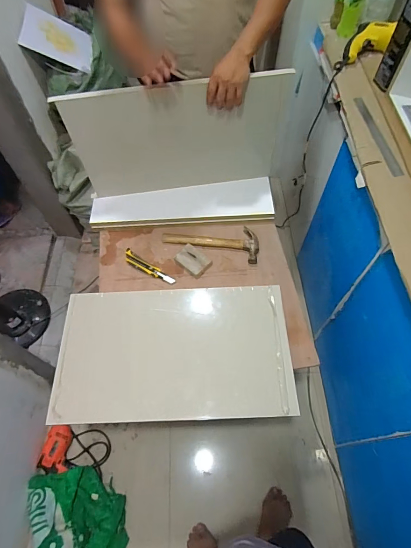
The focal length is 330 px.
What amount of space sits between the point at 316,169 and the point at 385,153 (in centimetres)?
48.7

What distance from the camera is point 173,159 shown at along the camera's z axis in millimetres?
1156

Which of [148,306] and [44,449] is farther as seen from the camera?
[44,449]

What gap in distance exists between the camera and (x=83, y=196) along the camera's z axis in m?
1.47

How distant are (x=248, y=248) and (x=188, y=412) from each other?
0.57 metres

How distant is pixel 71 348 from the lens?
0.92m

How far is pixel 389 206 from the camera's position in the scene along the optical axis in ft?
2.63

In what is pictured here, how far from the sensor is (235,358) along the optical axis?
108.8 centimetres

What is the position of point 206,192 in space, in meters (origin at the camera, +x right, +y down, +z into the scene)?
(0.002, -0.285, 1.147)

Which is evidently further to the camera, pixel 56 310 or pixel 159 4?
pixel 56 310

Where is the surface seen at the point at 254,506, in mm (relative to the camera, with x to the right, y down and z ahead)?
(175, 832, 1177)

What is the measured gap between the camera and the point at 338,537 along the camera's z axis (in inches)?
43.63

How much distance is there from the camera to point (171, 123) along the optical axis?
100.2cm

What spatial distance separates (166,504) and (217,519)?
191mm

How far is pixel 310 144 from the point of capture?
4.315ft

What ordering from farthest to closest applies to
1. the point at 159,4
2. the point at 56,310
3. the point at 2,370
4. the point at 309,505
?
the point at 56,310
the point at 309,505
the point at 2,370
the point at 159,4

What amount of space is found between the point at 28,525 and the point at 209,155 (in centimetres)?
139.9

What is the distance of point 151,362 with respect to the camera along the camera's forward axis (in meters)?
1.05

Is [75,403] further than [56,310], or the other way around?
[56,310]

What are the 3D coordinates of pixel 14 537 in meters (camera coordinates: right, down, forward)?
(-0.606, 0.838, 1.043)

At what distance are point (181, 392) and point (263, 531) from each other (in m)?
0.55

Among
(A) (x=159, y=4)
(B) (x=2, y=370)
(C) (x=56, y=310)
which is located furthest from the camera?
(C) (x=56, y=310)

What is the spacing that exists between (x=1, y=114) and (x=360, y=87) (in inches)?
47.28
